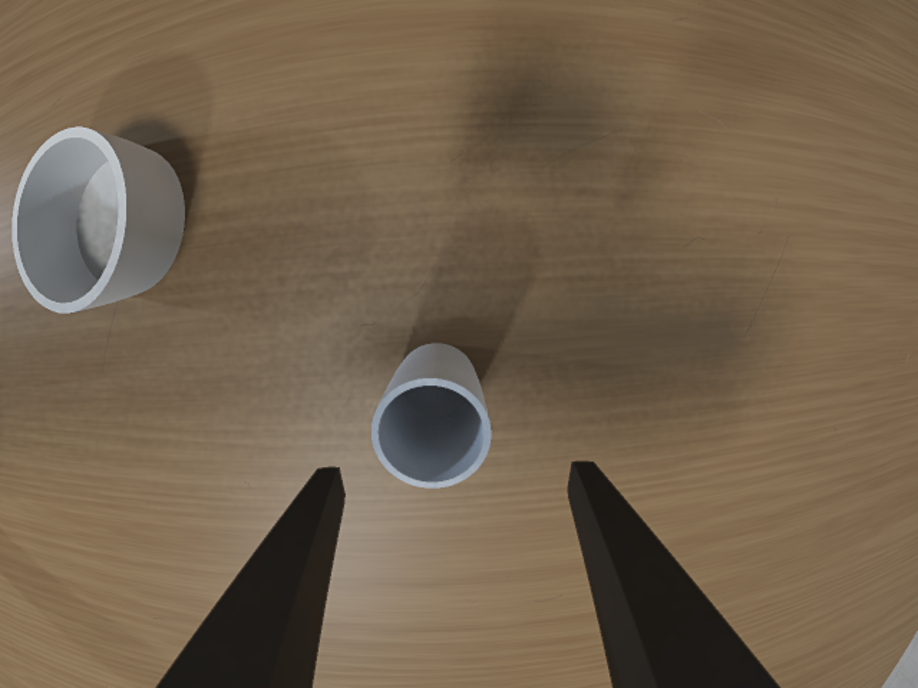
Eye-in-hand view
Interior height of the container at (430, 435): 0.05m
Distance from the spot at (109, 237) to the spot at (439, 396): 0.15m
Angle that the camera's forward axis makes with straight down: 12 deg
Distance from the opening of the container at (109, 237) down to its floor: 0.03m
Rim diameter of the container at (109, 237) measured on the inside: 0.06m
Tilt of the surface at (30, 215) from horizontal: 90 deg
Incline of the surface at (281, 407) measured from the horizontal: 0 deg
